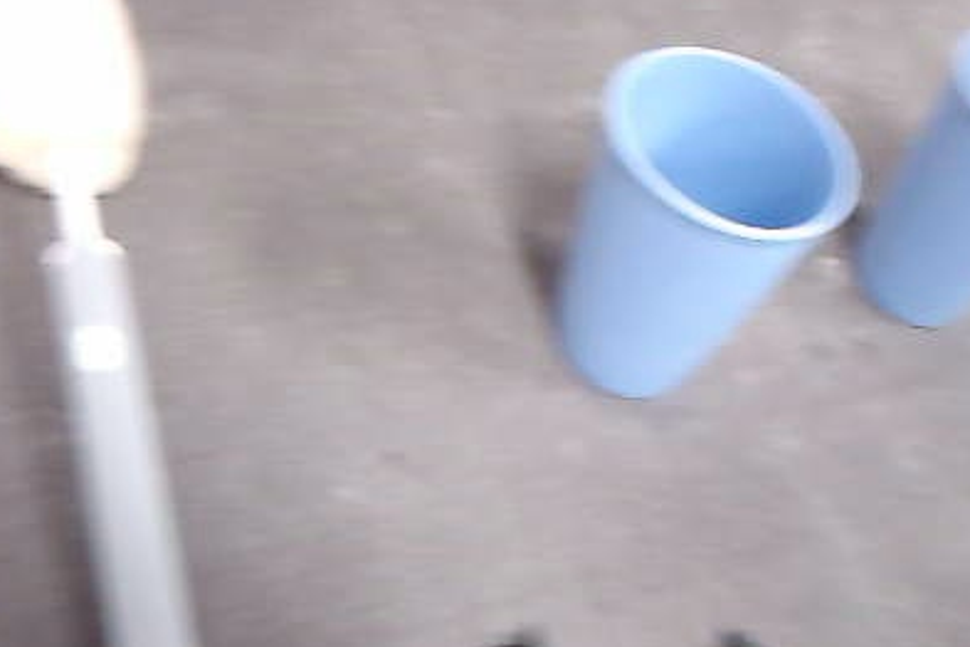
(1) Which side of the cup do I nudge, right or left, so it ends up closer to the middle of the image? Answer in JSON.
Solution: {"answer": "right"}
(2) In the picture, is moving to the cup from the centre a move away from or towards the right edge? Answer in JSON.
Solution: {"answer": "towards"}
